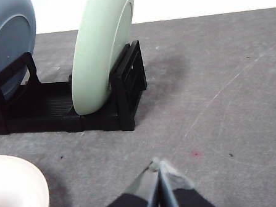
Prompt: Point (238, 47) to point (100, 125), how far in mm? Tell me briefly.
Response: About 315 mm.

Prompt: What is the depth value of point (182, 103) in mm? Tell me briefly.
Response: Roughly 392 mm.

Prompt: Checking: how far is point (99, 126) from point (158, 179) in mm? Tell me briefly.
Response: About 266 mm apart.

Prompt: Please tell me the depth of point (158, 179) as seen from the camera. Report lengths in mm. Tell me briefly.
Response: Roughly 109 mm.

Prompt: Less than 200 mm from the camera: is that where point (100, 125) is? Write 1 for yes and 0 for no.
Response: 0

